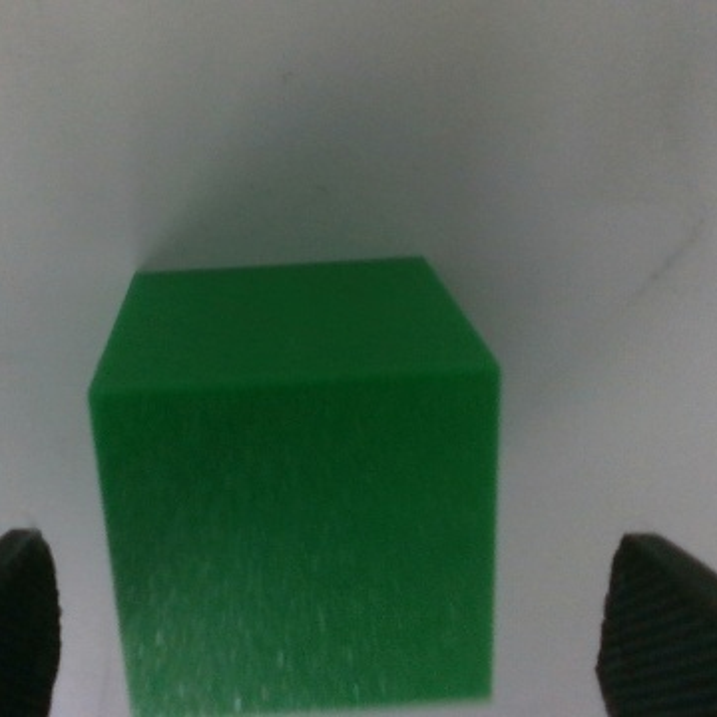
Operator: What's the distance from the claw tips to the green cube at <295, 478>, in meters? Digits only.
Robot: 0.024
